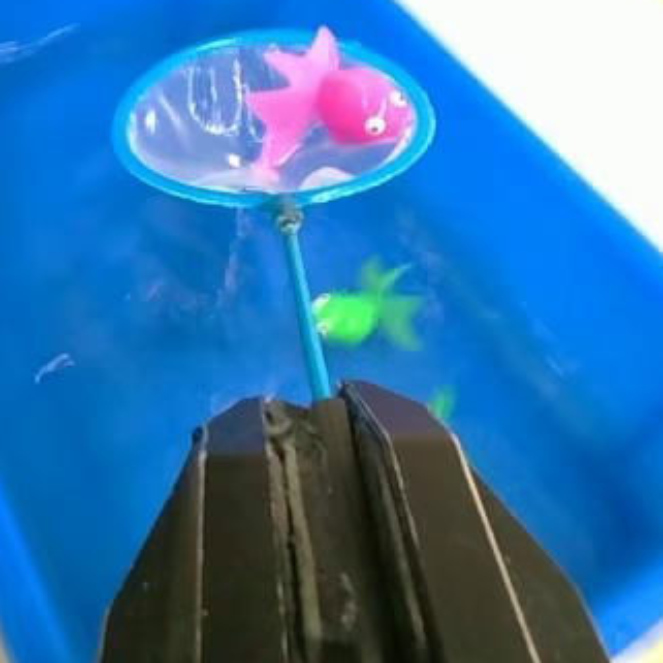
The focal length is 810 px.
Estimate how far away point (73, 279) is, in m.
0.253
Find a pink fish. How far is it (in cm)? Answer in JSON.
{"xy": [360, 104], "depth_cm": 20.3}
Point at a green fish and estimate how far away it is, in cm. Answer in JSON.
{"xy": [348, 314], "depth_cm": 25.1}
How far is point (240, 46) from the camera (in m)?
0.214
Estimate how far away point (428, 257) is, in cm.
26.8
